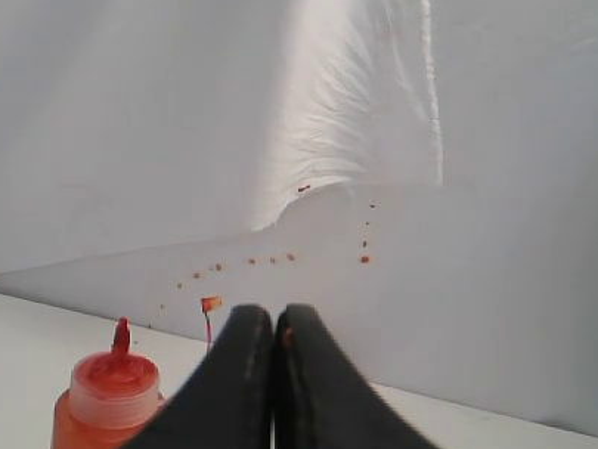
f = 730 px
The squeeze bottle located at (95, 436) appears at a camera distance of 427 millimeters.
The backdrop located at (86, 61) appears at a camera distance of 750 millimeters.
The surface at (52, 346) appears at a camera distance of 776 millimeters.
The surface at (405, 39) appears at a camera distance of 690 millimeters.
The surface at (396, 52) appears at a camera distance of 695 millimeters.
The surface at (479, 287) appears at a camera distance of 769 millimeters.
